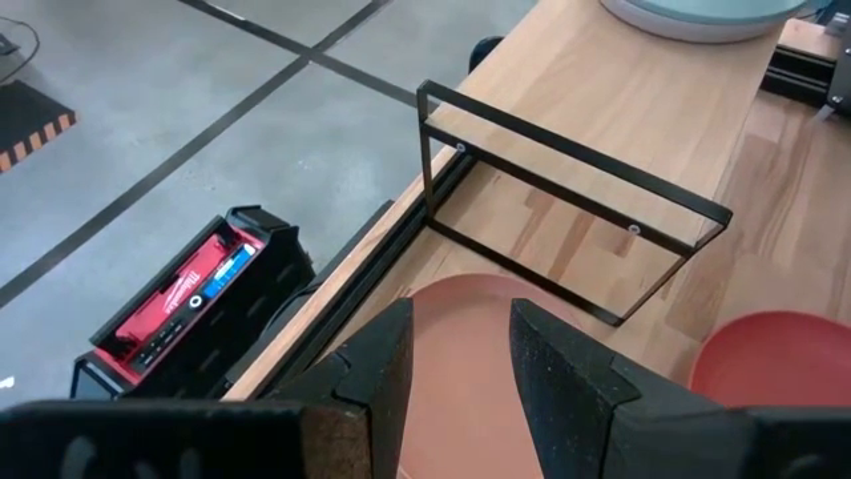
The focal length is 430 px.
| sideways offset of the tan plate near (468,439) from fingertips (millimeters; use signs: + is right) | 21 |
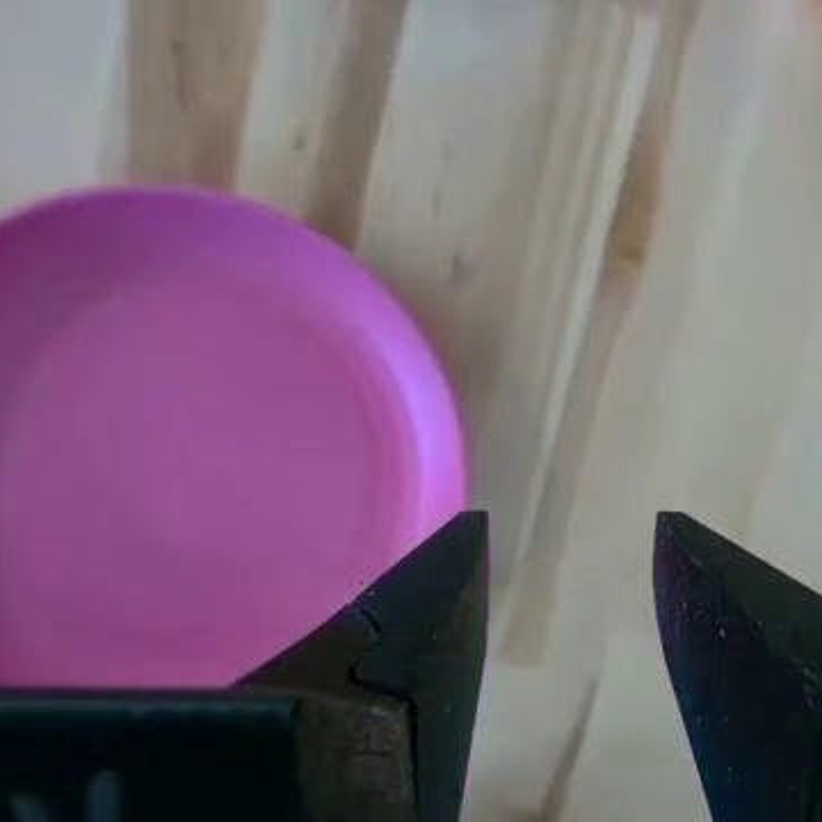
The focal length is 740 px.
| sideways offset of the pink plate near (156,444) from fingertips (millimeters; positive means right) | -137 |
